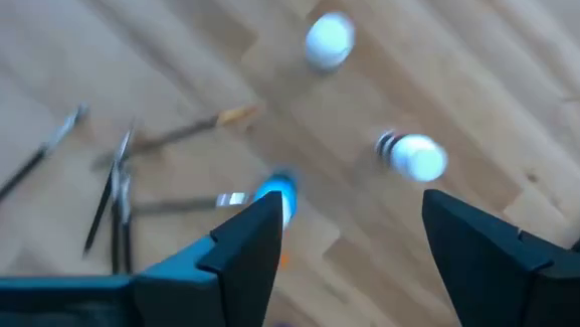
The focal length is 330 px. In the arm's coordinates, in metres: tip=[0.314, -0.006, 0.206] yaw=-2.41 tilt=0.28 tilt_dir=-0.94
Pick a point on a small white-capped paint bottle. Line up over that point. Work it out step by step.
Small white-capped paint bottle: pixel (407, 151)
Going straight down, the gripper lands at: (333, 146)
Offset right in the picture ≈ 0.052 m
Offset up in the picture ≈ 0.003 m
Picture right, in the arm's axes = (cos(yaw), sin(yaw)) = (cos(-2.41), sin(-2.41)) = (-0.744, -0.668)
Picture up, in the arm's axes = (-sin(yaw), cos(yaw)) = (0.668, -0.744)
Move = offset right · picture right + offset up · picture up = 0.052 · (-0.744, -0.668) + 0.003 · (0.668, -0.744) = (-0.037, -0.037) m
Target = tip + move = (0.314, -0.006) + (-0.037, -0.037) = (0.277, -0.043) m
Length of the move = √((-0.037)² + (-0.037)²) = 0.052 m
Lined up already (within 0.02 m)? 0.052 ≥ 0.02, so no
